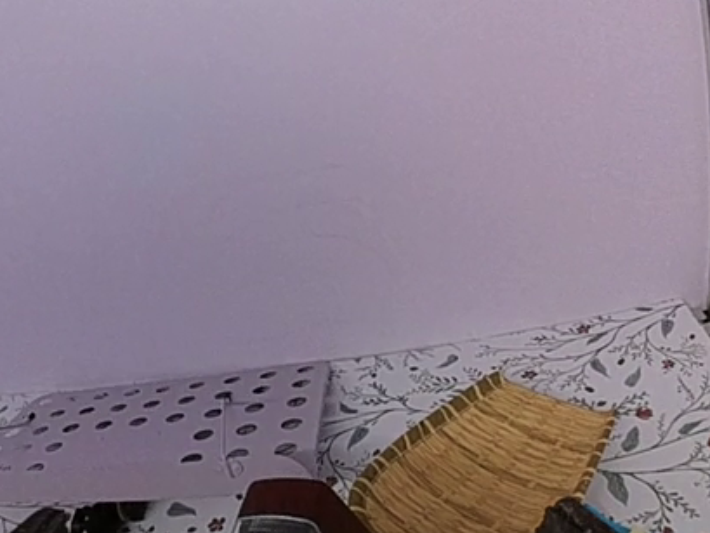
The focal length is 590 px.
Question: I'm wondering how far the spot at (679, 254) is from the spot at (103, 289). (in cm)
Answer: ~66 centimeters

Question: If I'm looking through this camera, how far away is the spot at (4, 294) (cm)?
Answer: ~67 centimeters

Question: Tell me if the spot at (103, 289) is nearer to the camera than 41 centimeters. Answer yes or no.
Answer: no

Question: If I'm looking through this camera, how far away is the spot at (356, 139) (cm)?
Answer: ~55 centimeters

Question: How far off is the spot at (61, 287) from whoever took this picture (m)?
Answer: ~0.65 meters

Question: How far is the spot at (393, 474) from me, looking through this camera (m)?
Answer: ~0.46 meters

